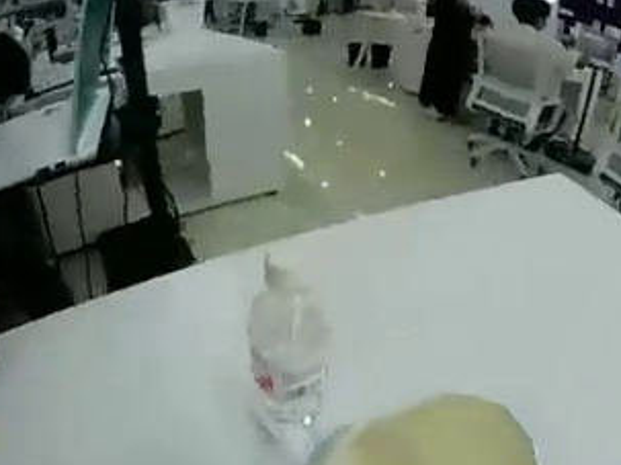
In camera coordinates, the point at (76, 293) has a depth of 59.7 in.
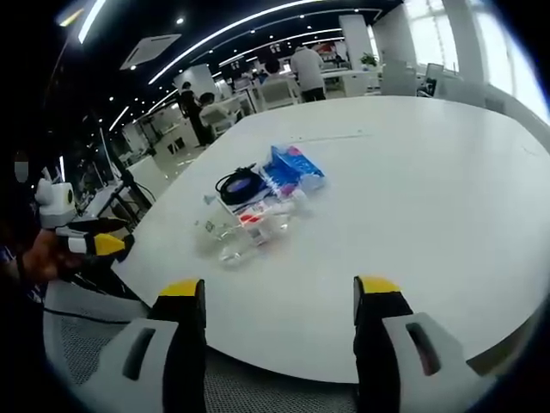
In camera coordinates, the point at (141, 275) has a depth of 12.3 in.
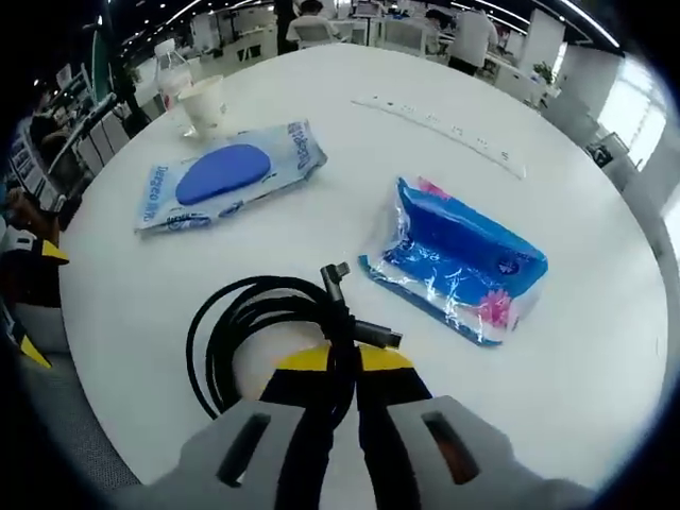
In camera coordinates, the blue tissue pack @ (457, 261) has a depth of 6.1 in.
